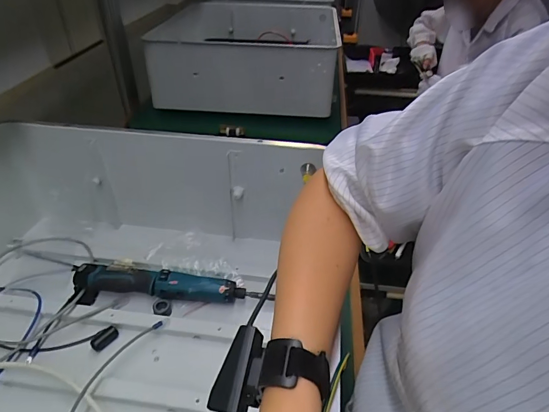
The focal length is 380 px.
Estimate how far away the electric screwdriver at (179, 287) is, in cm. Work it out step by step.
Opposite edges: (75, 291), (257, 292)
Physical span across the line of sight ≈ 31.1 cm
Apparent span = √((257 − 75)² + (292 − 291)²) = 182 px
Depth = focal length × physical span / apparent span = 380 × 31.1 / 182 = 64.9 cm
